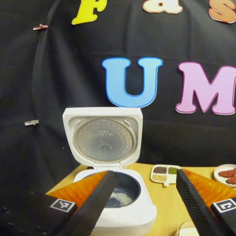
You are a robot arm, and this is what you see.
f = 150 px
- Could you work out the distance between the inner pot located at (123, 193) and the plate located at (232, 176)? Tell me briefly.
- Roughly 53.4 centimeters in a straight line.
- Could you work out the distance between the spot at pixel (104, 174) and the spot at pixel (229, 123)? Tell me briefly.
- Roughly 76.0 centimeters in a straight line.
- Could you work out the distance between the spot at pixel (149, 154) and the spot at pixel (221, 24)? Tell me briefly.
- Roughly 95.0 centimeters in a straight line.
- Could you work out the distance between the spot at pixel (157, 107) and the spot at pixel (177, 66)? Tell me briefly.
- Roughly 26.2 centimeters in a straight line.
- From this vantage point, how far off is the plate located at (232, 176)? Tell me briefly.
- Roughly 49.2 centimeters from the viewpoint.
